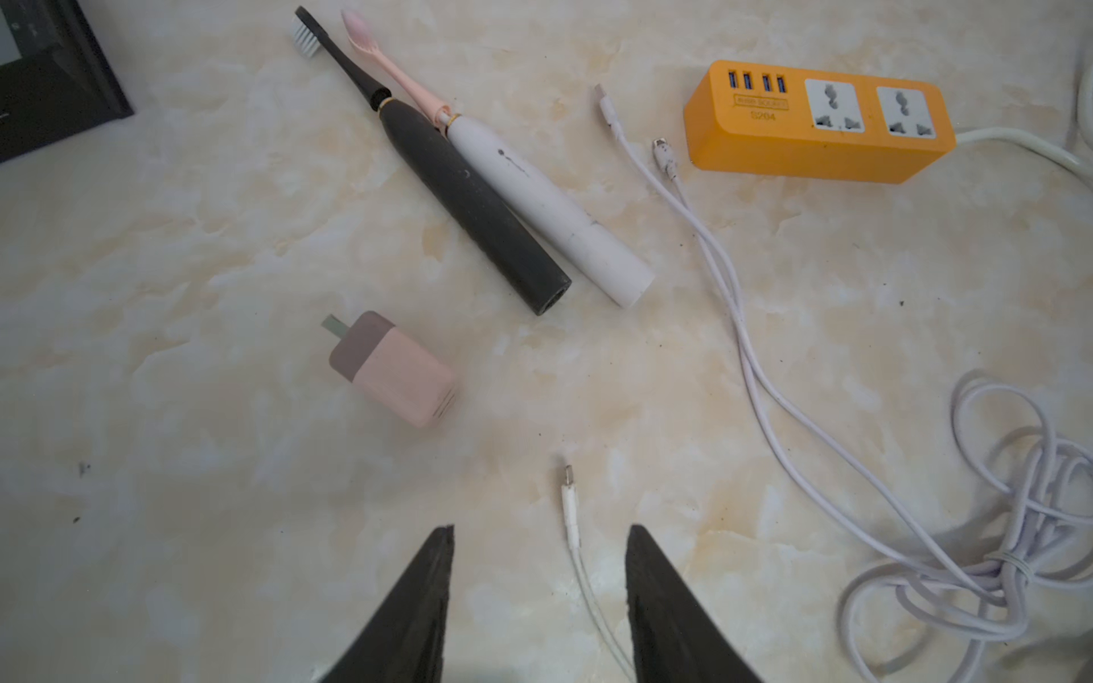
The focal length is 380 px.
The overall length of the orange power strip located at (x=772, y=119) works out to 0.165 m.
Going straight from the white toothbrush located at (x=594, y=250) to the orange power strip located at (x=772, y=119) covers 0.133 m.
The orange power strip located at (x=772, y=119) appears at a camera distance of 0.221 m.
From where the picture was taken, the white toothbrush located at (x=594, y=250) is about 0.194 m away.
